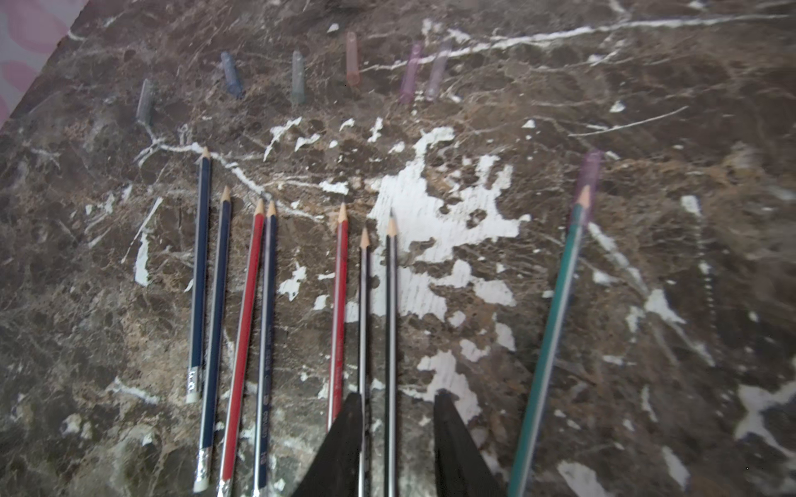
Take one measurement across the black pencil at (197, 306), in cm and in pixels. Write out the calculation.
Actual size: about 17.7 cm
Edge pixels: (192, 402), (206, 148)
Apparent size = sqrt((206 - 192)^2 + (402 - 148)^2) = 254 px
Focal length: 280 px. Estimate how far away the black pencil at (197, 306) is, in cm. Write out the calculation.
Distance from the camera = focal length * actual size / apparent size = 280 * 17.7 / 254 = 19.5 cm
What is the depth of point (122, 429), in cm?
17.9
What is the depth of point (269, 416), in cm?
16.3
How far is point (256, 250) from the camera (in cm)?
19.1
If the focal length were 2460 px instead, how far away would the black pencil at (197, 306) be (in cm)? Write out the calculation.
Distance from the camera = focal length * actual size / apparent size = 2460 * 17.7 / 254 = 171.4 cm
